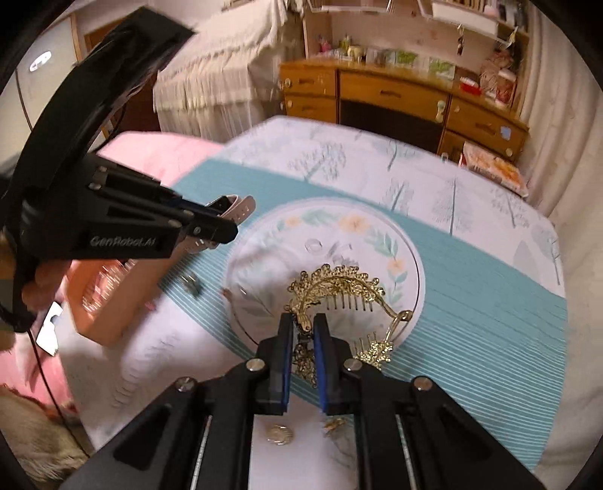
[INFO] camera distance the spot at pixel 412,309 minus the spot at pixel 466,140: -46.7 cm
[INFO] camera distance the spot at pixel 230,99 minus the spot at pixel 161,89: -26.5 cm
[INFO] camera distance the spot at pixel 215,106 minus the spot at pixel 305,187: 89.3 cm
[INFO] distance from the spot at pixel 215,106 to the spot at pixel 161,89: 89.2 cm
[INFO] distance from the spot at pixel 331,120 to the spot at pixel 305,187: 92.9 cm
